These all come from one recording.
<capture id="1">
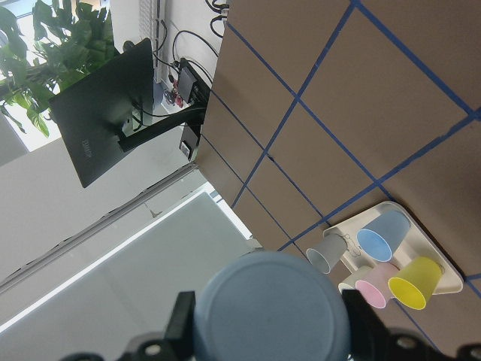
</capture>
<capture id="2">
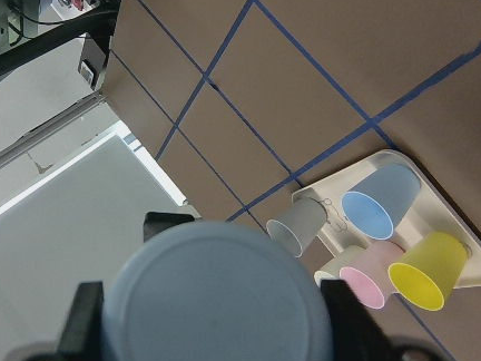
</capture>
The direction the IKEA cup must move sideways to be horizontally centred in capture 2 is left.
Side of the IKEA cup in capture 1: right.
